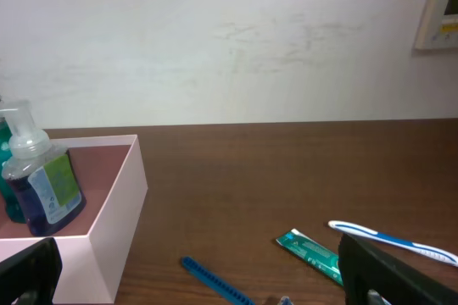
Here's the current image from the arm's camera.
<question>Would moving the toothpaste tube located at (294, 241) a bit to the left, as the camera sees it, bring it sideways closer to the toothbrush located at (438, 254)?
Options: no | yes</question>
<answer>no</answer>
<question>Panning a tight window horizontally from the toothpaste tube located at (294, 241) toward the toothbrush located at (438, 254): is that a pan to the left or right?
Options: left | right</question>
<answer>right</answer>
